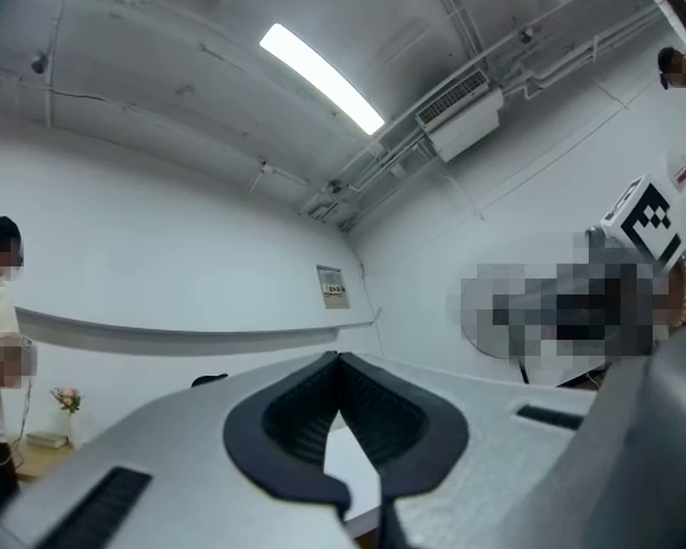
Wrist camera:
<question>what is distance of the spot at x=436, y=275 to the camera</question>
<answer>Roughly 8.0ft.</answer>
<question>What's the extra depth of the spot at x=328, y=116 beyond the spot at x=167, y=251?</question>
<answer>1.5ft farther.</answer>
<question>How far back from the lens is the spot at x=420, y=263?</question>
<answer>Maybe 8.5ft.</answer>
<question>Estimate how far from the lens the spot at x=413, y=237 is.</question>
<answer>Around 8.8ft.</answer>
